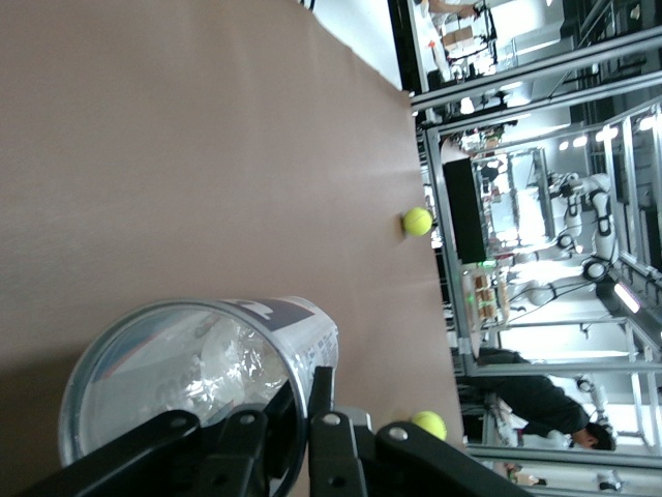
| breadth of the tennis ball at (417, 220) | 6.8 cm |
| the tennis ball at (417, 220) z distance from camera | 94.5 cm |
